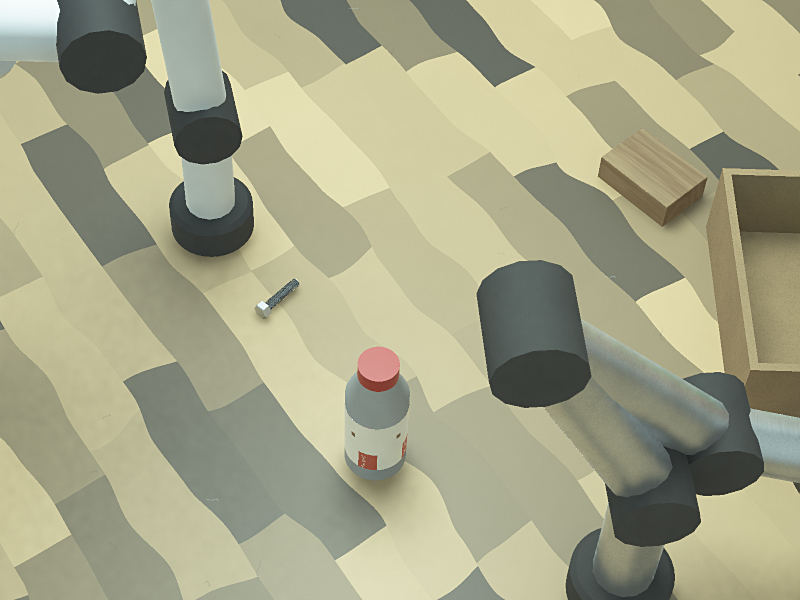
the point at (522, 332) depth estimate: 2.9 feet
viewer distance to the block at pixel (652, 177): 4.6 feet
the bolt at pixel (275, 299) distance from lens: 4.4 feet
